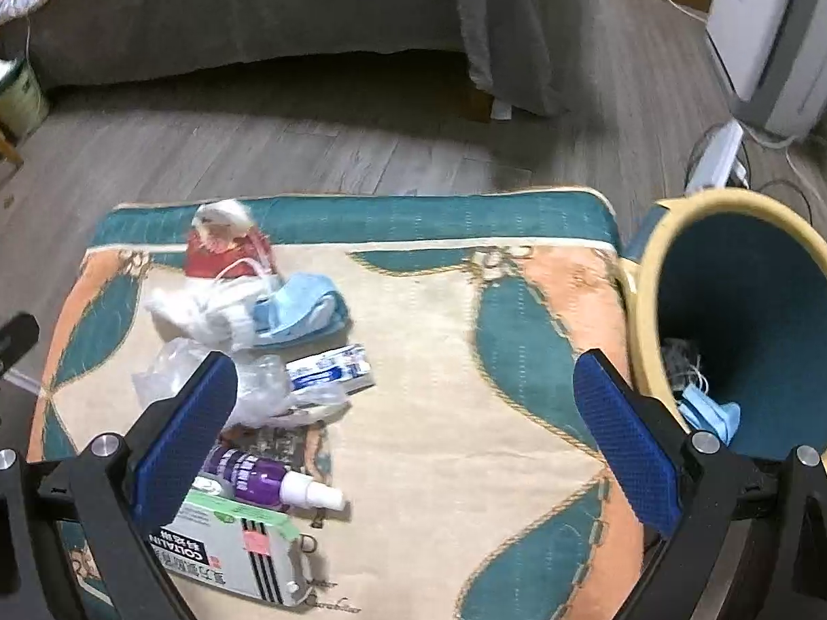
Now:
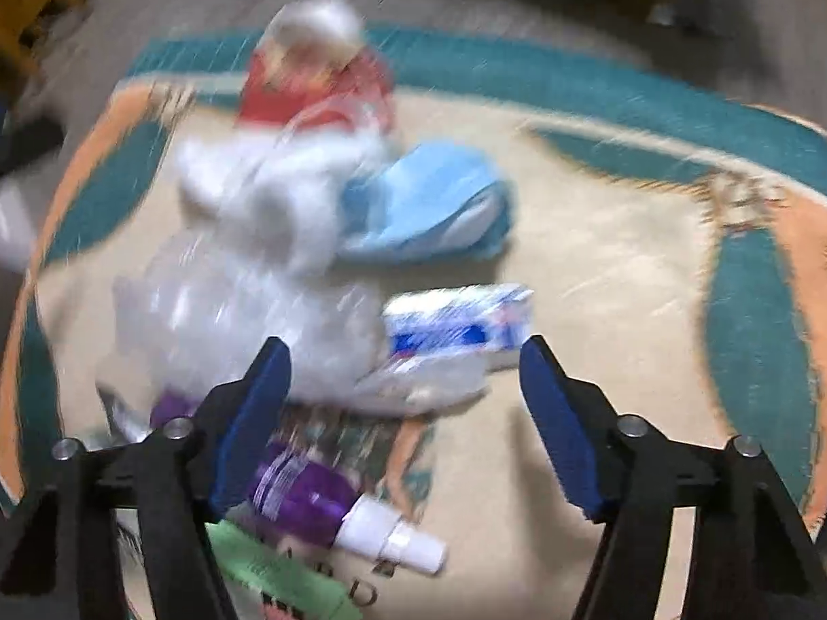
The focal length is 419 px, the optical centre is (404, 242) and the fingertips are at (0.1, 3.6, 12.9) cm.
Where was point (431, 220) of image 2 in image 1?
[299, 317]
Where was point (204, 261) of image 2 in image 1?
[185, 357]
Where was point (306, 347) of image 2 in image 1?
[245, 391]
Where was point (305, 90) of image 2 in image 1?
[224, 251]
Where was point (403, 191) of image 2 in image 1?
[285, 304]
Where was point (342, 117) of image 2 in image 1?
[249, 266]
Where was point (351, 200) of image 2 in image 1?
[259, 313]
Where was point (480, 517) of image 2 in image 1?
[363, 477]
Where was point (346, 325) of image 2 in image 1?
[265, 376]
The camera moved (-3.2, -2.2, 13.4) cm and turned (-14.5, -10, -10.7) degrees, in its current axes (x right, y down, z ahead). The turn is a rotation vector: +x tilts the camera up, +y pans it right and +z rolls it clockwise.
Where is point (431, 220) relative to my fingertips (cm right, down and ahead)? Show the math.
In image 1: (299, 317)
Lens distortion: too large to triangulate
Depth by eye ≈ 14.3 cm
Right of the camera = (x - centre x) × depth / focal length = (431 - 404) × 14.3 / 419 = 0.9 cm
Down from the camera = (y - centre y) × depth / focal length = (220 - 242) × 14.3 / 419 = -0.8 cm
Offset = (right, down, depth) - fingertips = (0.9, -0.8, 14.3) - (0.1, 3.6, 12.9) = (0.8, -4.4, 1.4) cm
Would closing now pinch that exact spot? no
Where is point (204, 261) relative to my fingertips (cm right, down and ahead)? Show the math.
In image 1: (185, 357)
Lens distortion: too large to triangulate
Depth by eye ≈ 14.8 cm
Right of the camera ≈ -7.7 cm
Down from the camera ≈ 0.7 cm
Offset = (right, down, depth) - fingertips = (-7.7, 0.7, 14.8) - (0.1, 3.6, 12.9) = (-7.8, -2.9, 1.9) cm
Would closing now pinch that exact spot? no
